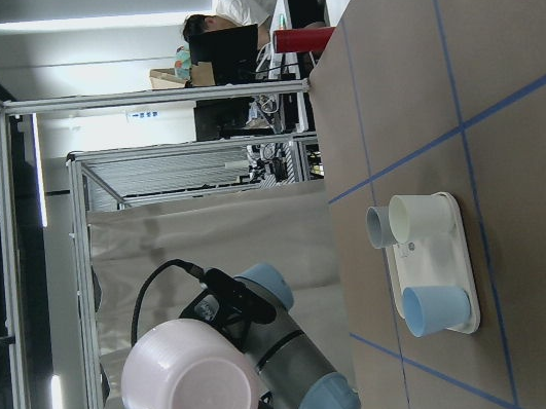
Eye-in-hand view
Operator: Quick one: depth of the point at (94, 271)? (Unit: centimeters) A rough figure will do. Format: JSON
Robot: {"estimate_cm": 192}
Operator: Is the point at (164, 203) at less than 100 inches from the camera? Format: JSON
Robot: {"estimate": true}
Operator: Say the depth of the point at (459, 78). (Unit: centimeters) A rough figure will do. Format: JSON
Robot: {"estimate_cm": 68}
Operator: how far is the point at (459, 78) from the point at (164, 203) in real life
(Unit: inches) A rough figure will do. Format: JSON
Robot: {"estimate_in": 59}
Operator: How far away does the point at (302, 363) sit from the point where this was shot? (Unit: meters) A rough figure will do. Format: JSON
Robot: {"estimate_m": 0.52}
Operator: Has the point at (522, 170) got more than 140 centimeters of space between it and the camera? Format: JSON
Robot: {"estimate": false}
